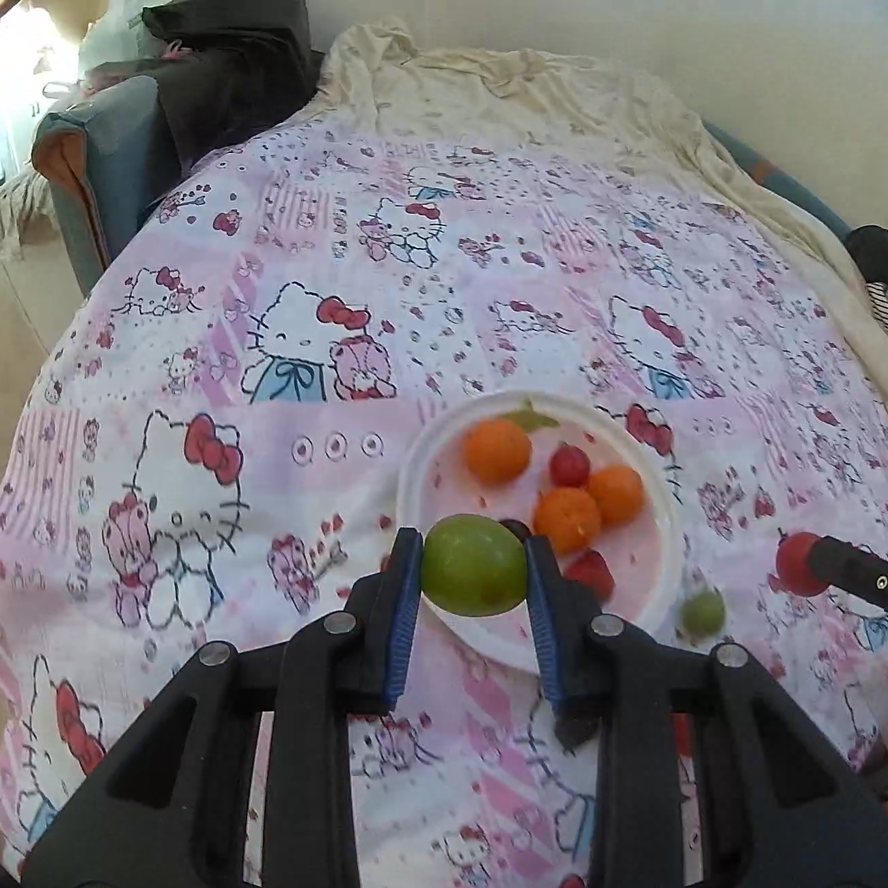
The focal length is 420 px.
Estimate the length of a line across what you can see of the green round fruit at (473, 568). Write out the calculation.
True span ~ 2.9 cm
Edge pixels: (473, 514), (473, 615)
Span in the image = 615 - 514 = 101 px
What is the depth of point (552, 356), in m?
0.35
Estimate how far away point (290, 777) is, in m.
0.04
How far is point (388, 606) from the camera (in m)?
0.08
